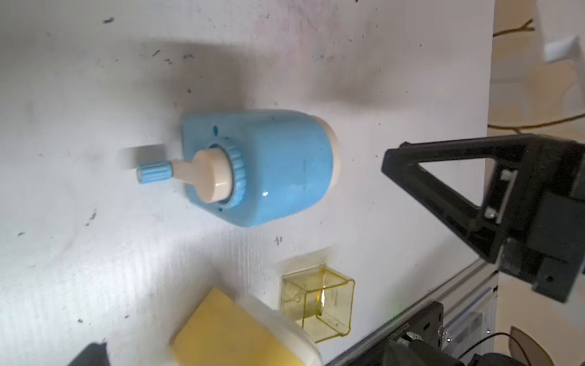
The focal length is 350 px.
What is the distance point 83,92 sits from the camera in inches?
6.96

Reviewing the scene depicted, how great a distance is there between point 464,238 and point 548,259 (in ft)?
0.15

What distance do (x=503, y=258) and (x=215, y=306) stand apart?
17.3cm

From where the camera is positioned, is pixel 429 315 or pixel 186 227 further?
pixel 429 315

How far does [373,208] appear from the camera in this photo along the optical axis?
38.0cm

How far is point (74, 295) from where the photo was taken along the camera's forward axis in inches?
7.48

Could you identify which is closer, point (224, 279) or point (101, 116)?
point (101, 116)

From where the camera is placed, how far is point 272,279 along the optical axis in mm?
296

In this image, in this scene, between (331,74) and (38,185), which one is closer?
(38,185)

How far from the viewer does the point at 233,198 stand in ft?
0.56

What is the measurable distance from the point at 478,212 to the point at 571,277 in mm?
52

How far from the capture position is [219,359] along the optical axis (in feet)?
0.69

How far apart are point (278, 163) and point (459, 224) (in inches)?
5.25

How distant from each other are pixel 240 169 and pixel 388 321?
33.3 cm

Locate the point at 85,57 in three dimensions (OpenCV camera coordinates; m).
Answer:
(-0.112, -0.064, 0.175)

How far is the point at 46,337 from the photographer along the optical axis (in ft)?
0.60

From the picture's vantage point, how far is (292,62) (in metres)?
0.28

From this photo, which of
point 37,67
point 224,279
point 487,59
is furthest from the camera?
point 487,59

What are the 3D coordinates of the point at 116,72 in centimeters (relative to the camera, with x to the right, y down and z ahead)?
(-10.1, -5.9, 18.7)

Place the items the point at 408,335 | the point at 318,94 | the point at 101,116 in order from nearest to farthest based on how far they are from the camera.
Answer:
1. the point at 101,116
2. the point at 318,94
3. the point at 408,335

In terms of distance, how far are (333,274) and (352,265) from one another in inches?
1.90

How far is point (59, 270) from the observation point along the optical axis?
0.599 feet

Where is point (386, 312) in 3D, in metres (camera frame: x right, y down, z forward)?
(0.102, 0.135, 0.425)
